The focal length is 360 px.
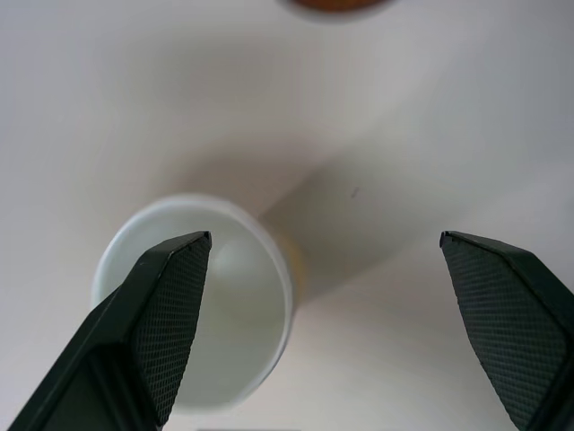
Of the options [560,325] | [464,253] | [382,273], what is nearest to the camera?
[560,325]

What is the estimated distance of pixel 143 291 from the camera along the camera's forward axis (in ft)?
0.215

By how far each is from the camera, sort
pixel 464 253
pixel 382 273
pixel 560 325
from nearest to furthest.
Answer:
pixel 560 325 → pixel 464 253 → pixel 382 273

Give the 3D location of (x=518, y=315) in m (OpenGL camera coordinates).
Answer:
(0.046, -0.020, -0.070)

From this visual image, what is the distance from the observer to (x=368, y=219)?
0.197m

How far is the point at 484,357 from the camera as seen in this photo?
8.3 centimetres

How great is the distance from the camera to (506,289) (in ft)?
0.242

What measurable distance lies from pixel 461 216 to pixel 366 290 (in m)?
0.064

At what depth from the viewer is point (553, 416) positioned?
6.3 cm

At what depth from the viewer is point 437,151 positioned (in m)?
0.190

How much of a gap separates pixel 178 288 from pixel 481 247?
0.070 m

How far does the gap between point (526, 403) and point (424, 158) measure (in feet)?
0.472

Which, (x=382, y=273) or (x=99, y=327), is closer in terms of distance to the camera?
(x=99, y=327)

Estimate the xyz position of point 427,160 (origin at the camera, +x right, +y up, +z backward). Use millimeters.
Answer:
(76, 31, -191)

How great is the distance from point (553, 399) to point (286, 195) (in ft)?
0.520

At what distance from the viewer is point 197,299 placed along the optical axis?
9.3 cm

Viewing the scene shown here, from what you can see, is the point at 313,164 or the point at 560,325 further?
the point at 313,164

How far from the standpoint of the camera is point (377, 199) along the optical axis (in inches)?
7.74

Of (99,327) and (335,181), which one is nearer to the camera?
(99,327)

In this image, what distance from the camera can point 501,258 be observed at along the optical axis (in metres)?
0.075

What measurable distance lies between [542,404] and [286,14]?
21.4 cm

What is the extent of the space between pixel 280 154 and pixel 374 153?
54 mm

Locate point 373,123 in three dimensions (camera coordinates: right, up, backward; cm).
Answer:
(4.8, 5.2, -19.7)
